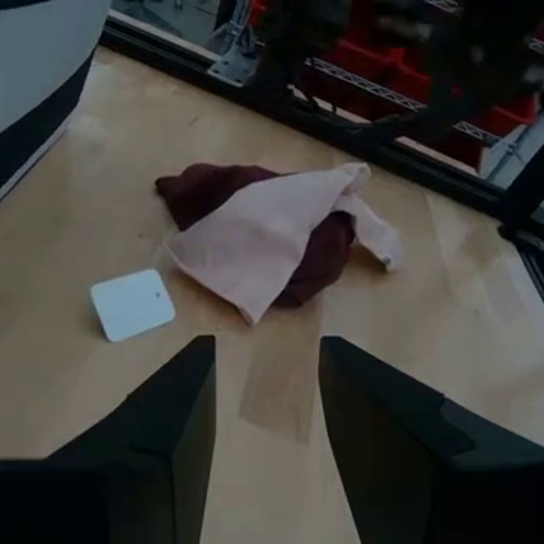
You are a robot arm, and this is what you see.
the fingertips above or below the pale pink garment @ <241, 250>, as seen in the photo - Below
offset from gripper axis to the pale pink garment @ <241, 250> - Left by 0.1 cm, down by 4.0 cm
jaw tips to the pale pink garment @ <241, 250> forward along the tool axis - 21.7 cm
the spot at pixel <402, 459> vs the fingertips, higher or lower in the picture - Lower
